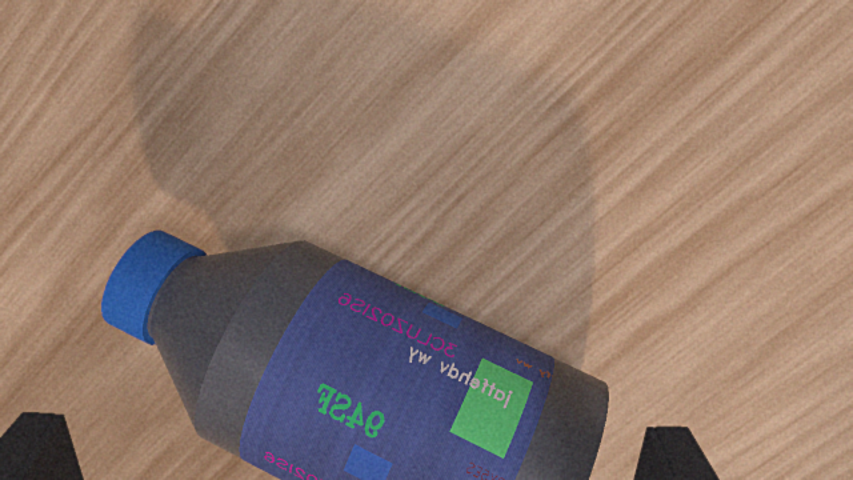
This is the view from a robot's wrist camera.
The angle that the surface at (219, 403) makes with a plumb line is 81 degrees.
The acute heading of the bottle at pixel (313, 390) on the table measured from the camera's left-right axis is 23 degrees.
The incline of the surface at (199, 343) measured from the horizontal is 35 degrees.
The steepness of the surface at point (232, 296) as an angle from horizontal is 51 degrees.
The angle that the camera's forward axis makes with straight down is 16 degrees.
